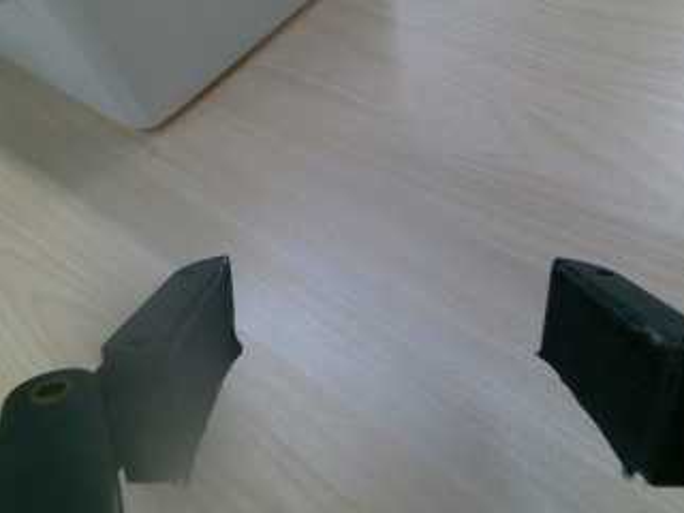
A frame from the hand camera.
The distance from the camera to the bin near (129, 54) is 193 millimeters.
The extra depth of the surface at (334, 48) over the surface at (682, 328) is 176 millimeters.
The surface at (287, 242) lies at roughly 187 millimeters from the camera.
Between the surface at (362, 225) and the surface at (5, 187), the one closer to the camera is the surface at (362, 225).
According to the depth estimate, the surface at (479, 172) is 195 millimeters from the camera.
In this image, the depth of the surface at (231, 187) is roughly 205 millimeters.
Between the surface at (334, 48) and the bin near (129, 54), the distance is 103 millimeters.
